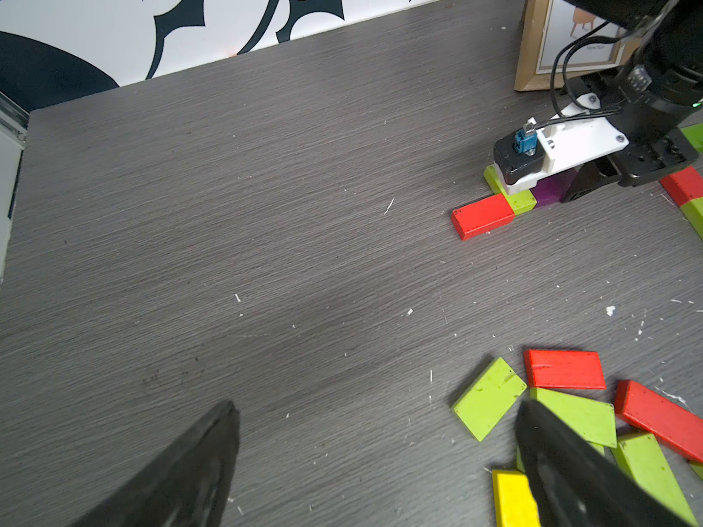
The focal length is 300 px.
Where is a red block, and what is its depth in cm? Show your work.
Pixel: (642, 406)
Endpoints: (655, 434), (673, 402)
Size in pixels = sqrt((673 - 655)**2 + (434 - 402)**2) = 37 px
True size ~ 2.9 cm
Depth = focal length * true size / size in pixels = 300 * 2.9 / 37 = 23.5 cm
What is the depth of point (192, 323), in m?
0.297
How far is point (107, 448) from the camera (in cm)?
25.5
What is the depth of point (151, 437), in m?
0.257
